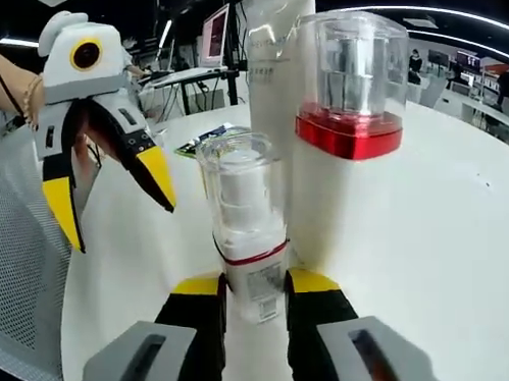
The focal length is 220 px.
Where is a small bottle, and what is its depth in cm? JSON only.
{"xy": [240, 163], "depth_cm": 6.4}
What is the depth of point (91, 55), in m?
0.109
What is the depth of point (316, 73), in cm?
8.3
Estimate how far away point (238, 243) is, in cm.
7.3
